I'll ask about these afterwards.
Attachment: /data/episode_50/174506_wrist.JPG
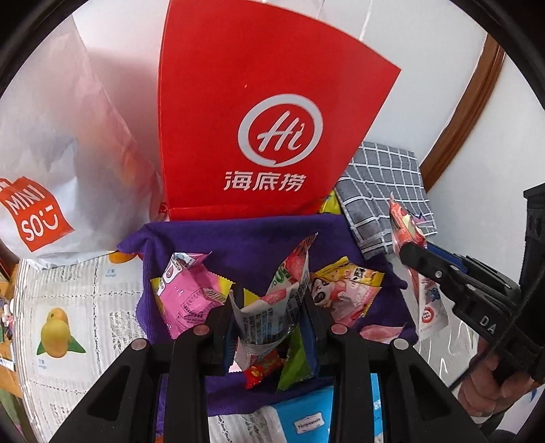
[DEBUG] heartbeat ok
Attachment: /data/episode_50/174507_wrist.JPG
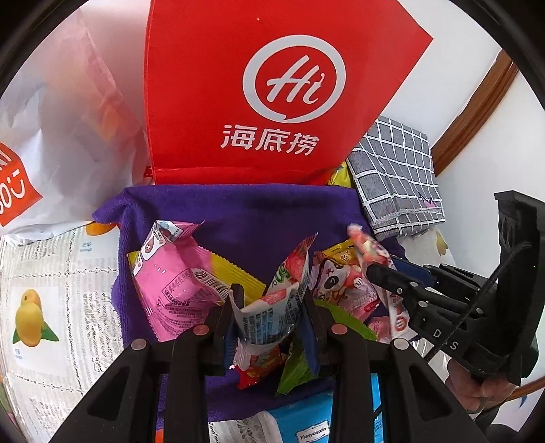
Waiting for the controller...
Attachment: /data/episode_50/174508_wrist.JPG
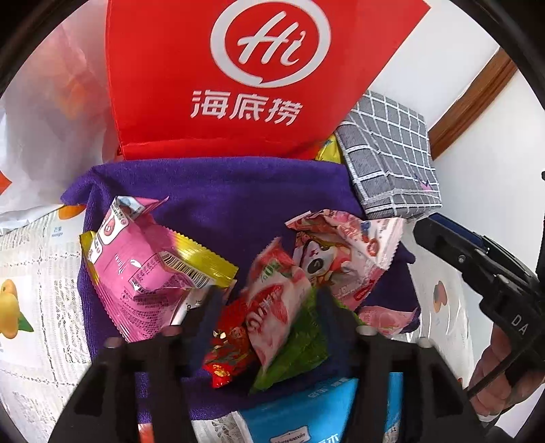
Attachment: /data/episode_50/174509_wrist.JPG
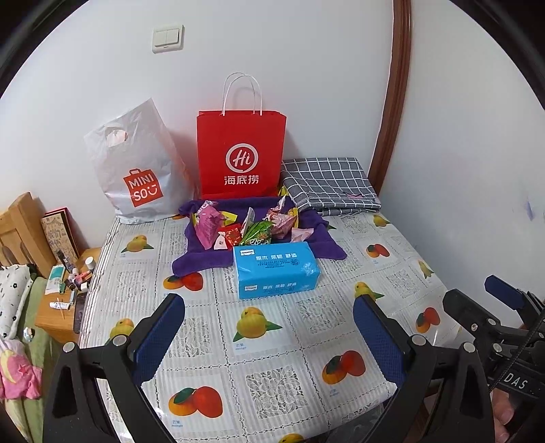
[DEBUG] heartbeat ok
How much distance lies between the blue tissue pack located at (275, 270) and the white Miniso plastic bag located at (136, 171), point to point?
Close to 398 mm.

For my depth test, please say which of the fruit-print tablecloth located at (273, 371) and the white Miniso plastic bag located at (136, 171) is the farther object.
The more distant is the white Miniso plastic bag.

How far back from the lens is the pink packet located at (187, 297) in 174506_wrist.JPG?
Its depth is about 156 mm.

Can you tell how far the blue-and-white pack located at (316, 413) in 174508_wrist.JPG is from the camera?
Depth: 101 mm.

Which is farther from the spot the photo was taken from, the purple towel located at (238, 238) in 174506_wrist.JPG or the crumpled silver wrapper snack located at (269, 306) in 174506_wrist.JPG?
Looks like the purple towel.

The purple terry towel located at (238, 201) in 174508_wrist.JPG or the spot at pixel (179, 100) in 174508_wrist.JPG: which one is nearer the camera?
Going with the spot at pixel (179, 100) in 174508_wrist.JPG.

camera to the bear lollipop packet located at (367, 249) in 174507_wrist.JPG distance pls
Approximately 176 mm.

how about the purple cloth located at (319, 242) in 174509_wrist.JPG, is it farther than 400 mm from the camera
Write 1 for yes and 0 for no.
1

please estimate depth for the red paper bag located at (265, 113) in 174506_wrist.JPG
It's 158 mm away.

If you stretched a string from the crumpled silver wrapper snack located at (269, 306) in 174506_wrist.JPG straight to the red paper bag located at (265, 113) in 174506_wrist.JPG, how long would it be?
Straight line: 154 mm.

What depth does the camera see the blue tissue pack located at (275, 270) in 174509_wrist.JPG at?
The depth is 370 mm.

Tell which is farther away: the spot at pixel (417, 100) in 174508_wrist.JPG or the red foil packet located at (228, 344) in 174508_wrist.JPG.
The more distant is the spot at pixel (417, 100) in 174508_wrist.JPG.

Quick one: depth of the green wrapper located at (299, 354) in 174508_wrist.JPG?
It's 115 mm away.

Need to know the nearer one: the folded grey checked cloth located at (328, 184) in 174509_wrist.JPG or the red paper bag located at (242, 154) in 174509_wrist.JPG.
Going with the red paper bag.

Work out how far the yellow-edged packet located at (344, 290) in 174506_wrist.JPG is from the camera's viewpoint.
Close to 213 mm.

